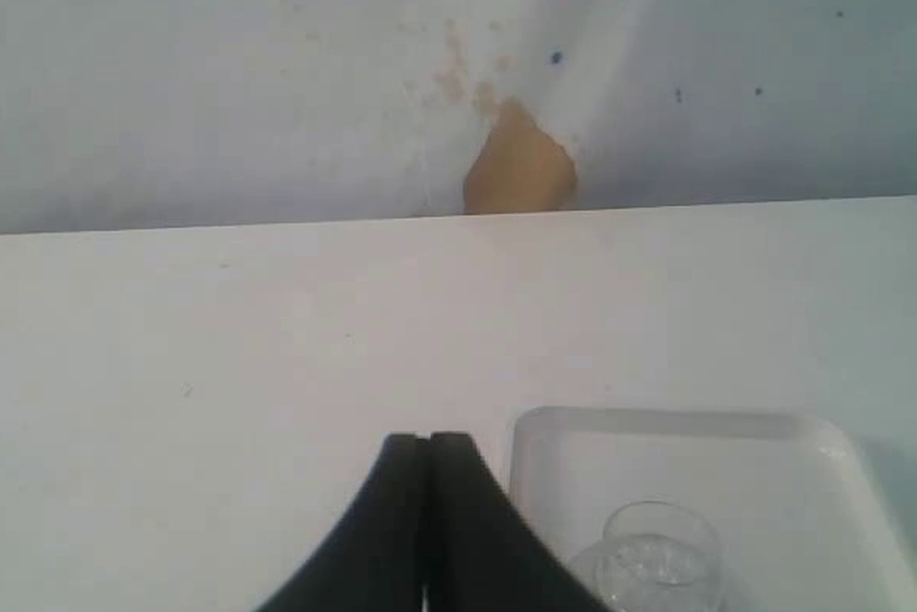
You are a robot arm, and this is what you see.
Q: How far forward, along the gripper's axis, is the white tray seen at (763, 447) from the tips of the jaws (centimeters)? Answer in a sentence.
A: Along the gripper's pointing direction, the white tray seen at (763, 447) lies ahead of the fingertips by 24.8 centimeters.
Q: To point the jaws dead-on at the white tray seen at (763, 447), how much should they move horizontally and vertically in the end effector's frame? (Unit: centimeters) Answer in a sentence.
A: The in-plane displacement from the gripper axis to the white tray seen at (763, 447) amounts to 18.1 centimeters to the right and 15.7 centimeters down.
